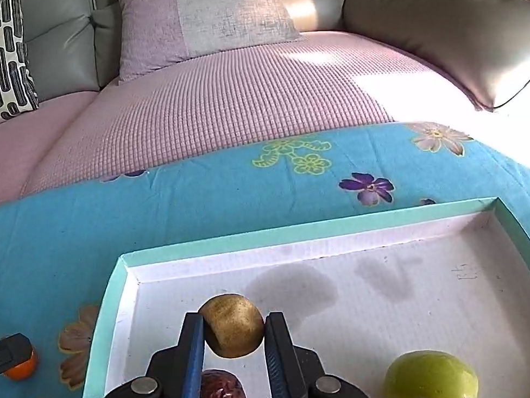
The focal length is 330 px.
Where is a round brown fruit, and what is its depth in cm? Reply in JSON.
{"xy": [232, 336], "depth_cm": 11.4}
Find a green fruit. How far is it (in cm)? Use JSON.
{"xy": [430, 383], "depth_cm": 12.1}
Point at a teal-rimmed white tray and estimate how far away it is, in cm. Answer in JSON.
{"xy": [286, 230], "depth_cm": 21.7}
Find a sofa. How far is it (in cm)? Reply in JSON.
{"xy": [205, 108], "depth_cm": 43.4}
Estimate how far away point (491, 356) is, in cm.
14.5
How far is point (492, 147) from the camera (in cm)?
27.7
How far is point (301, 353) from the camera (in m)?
0.095
